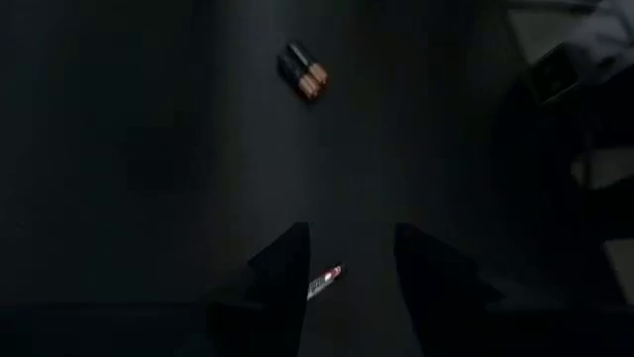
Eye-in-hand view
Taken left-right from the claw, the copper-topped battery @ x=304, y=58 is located 2 centimetres to the left.
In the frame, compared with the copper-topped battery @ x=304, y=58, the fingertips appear lower.
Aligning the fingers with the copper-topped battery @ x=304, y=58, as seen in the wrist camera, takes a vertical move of 6 centimetres up.
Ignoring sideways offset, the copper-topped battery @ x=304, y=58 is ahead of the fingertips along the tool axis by 20 centimetres.
